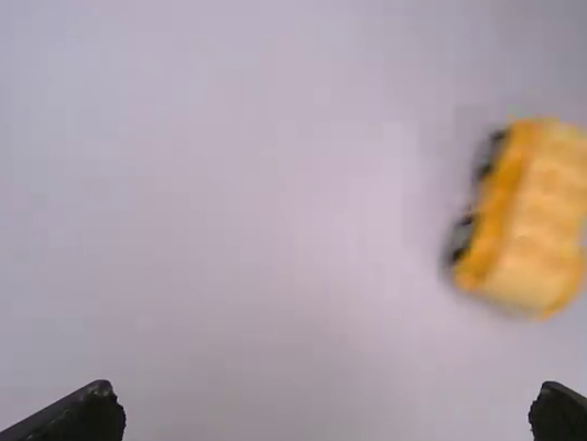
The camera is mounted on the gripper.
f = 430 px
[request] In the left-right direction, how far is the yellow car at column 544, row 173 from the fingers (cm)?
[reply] I'd say 11 cm right.
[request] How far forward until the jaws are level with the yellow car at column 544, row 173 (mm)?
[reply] About 137 mm.
